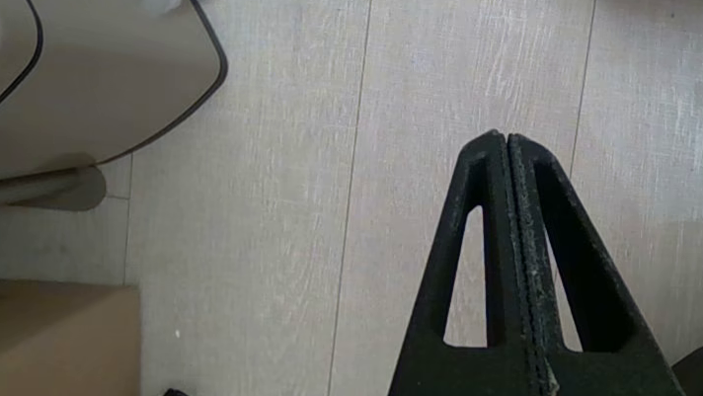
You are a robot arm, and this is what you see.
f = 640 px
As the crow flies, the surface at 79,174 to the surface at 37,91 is 278 millimetres.
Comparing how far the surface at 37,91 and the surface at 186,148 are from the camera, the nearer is the surface at 37,91.
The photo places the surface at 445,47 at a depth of 596 millimetres.
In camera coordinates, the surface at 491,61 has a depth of 592 millimetres.
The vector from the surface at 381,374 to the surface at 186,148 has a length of 291 millimetres.
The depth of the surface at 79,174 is 623 millimetres.
